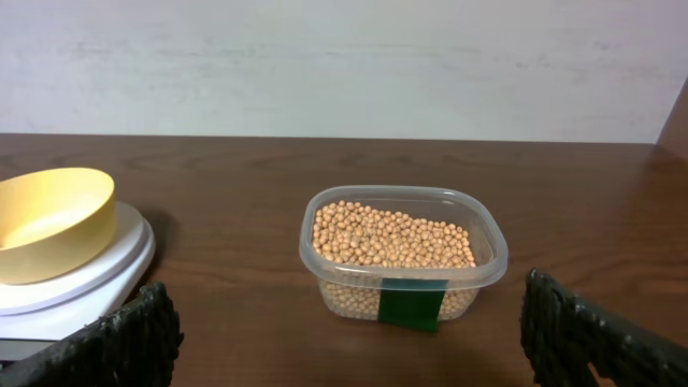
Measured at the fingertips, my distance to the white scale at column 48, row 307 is 28.8cm.
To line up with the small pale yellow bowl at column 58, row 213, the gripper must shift left.
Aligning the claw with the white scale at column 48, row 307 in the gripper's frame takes 22.6cm to the left and 12.1cm down.
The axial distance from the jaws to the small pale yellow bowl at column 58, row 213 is 21.7cm.
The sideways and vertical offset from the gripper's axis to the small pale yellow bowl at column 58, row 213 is 27.1cm to the left and 8.5cm down.
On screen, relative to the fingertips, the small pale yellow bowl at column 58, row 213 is higher.
